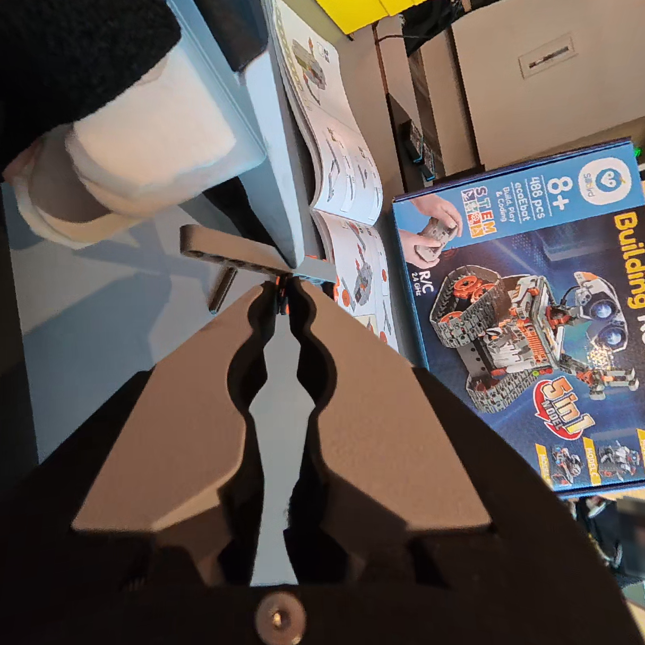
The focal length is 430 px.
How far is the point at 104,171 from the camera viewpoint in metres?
0.086

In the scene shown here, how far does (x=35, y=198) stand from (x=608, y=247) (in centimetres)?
46.9

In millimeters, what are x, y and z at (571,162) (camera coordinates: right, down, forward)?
(233, -151, 428)

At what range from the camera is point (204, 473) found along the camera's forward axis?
7.1cm

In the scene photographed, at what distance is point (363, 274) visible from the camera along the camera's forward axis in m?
0.375

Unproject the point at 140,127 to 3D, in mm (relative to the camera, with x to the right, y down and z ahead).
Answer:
(-41, -43, 91)

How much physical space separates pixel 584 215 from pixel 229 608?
0.476 meters

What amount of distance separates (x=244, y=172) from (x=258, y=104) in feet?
0.070

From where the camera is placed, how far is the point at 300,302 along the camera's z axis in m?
0.121

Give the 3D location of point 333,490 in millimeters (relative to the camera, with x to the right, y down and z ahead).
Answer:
(1, 28, 70)

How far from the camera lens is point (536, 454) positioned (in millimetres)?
433

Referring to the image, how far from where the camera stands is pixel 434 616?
0.052 metres

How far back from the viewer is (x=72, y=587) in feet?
0.178

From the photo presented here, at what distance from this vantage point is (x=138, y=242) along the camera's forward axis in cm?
18.3

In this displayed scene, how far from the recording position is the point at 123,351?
168 millimetres
